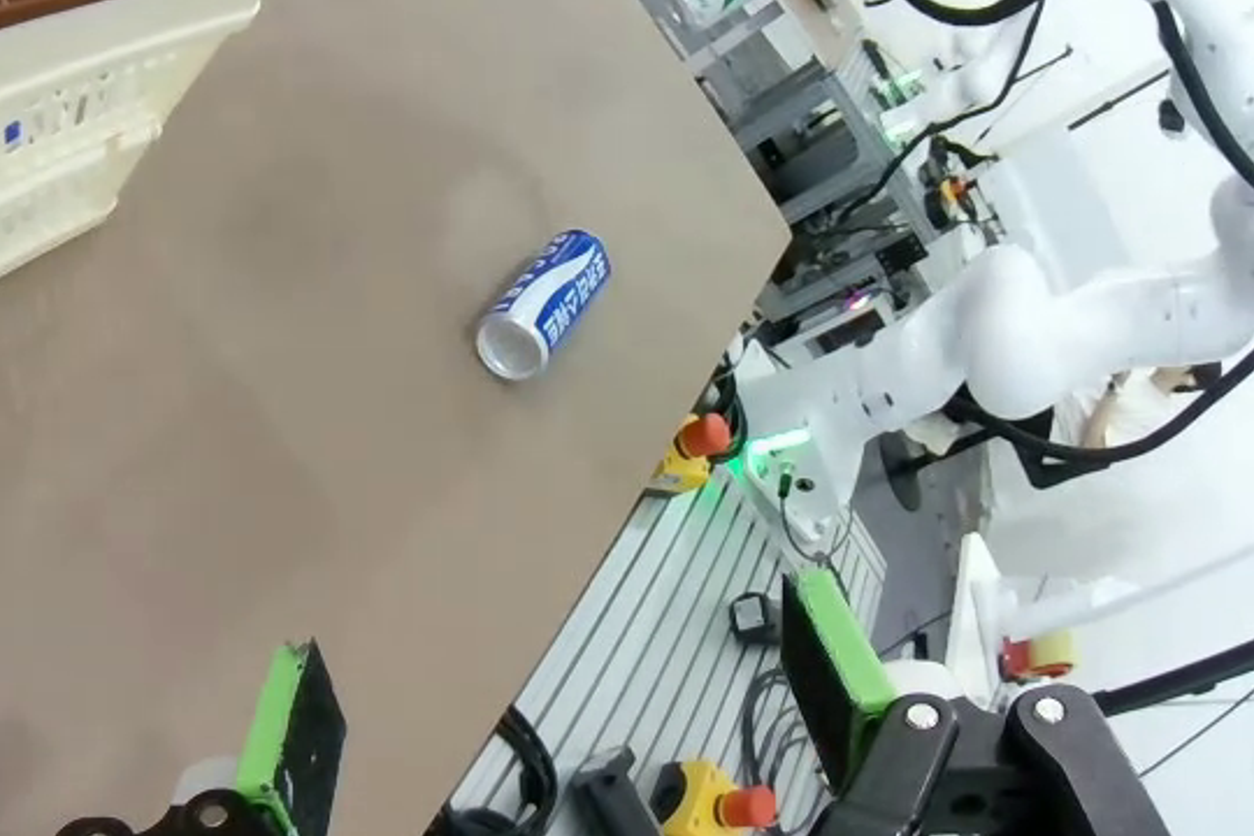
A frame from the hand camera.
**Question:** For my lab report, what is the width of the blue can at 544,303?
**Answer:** 0.046 metres

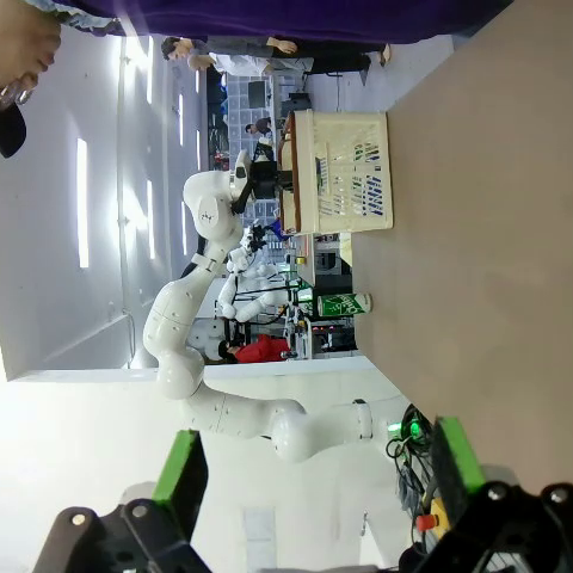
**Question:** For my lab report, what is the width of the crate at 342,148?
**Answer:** 0.175 metres

